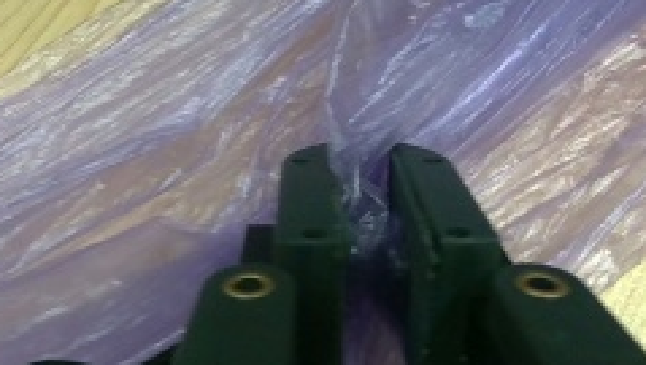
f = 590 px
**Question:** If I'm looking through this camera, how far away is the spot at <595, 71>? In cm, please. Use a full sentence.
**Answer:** The distance from the camera to the spot at <595, 71> comes out to 11.6cm.

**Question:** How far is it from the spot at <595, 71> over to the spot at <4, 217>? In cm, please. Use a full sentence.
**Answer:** The vector from the spot at <595, 71> to the spot at <4, 217> has a length of 11.4cm.

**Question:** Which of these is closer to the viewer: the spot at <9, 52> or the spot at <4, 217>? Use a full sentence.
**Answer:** In the depth comparison of the spot at <9, 52> and the spot at <4, 217>, the closer one is the spot at <4, 217>.

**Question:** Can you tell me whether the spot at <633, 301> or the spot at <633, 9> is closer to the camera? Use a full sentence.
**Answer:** Between the spot at <633, 301> and the spot at <633, 9>, the lens is nearest to the spot at <633, 301>.

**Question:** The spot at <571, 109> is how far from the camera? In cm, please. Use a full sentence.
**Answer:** The estimated depth of the spot at <571, 109> from the camera is 11.1cm.

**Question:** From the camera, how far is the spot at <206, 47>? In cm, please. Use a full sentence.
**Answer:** The camera sees the spot at <206, 47> at a depth of 12.4cm.

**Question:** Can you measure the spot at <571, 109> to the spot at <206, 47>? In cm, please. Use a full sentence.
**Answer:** The Euclidean distance from the spot at <571, 109> to the spot at <206, 47> measures 7.4cm.

